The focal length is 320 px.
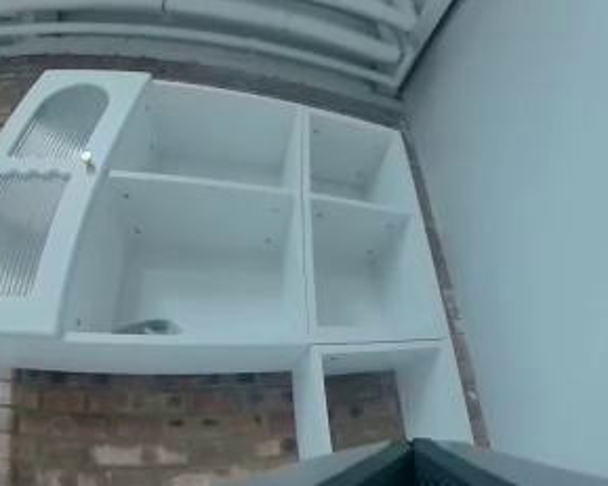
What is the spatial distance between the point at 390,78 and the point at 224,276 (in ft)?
3.956

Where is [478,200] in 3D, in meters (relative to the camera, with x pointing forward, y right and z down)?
(0.991, 0.591, -0.166)

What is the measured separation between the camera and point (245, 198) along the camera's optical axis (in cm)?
71.4

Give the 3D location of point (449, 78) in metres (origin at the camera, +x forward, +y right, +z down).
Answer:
(1.264, 0.591, -0.760)

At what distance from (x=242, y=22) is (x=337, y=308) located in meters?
1.167

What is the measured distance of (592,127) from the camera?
57.9 cm

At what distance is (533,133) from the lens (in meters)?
0.778

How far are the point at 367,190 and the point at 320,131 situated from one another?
266 mm

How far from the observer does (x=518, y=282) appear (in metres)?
0.770

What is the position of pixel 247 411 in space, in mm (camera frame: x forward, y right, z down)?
(724, -155, 394)

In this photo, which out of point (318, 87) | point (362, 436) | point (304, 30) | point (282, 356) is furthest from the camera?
point (318, 87)

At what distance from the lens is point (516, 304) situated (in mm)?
767

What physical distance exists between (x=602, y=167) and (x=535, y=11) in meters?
0.671

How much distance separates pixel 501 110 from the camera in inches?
36.38

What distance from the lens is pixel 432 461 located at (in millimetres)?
77

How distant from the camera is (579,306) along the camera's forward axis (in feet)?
1.843

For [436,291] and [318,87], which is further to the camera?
[318,87]

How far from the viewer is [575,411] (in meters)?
0.508

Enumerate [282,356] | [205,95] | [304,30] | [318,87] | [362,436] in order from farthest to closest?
[318,87], [304,30], [205,95], [362,436], [282,356]

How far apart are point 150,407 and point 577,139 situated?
4.111 feet

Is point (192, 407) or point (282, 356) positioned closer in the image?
point (282, 356)

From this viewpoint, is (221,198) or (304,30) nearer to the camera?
(221,198)

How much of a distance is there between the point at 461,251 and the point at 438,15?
3.796 ft
